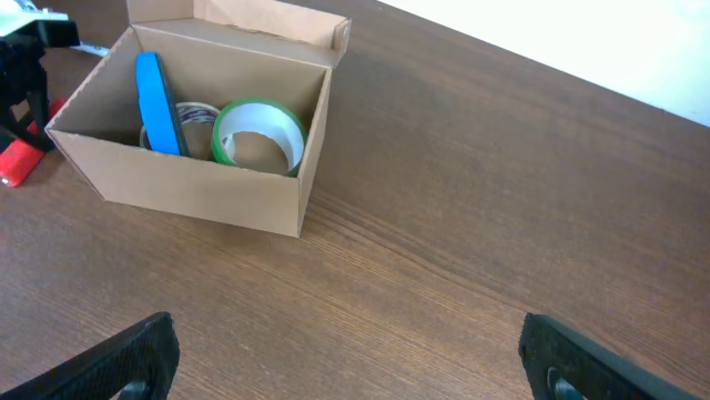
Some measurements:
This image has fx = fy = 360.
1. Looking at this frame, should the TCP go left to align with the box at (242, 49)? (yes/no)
yes
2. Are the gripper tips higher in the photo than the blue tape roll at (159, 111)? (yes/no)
No.
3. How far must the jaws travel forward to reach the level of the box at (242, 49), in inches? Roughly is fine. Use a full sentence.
In the gripper's forward direction, the gap from the tips to the box at (242, 49) measures 12 in.
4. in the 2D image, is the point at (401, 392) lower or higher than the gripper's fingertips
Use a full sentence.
In the 2D image, the point at (401, 392) appears lower than the gripper's fingertips.
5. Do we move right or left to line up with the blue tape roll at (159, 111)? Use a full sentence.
To bring the tool in line with the blue tape roll at (159, 111), nudge it left.
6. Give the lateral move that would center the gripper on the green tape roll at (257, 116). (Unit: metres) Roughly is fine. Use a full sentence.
The lateral offset of the green tape roll at (257, 116) from the gripper fingertips is 0.10 m left.
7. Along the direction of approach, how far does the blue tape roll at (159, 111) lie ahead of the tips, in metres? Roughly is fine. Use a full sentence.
Looking down the gripper's axis, the fingertips are behind the blue tape roll at (159, 111) by 0.24 m.
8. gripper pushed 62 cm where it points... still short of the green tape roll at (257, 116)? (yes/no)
no
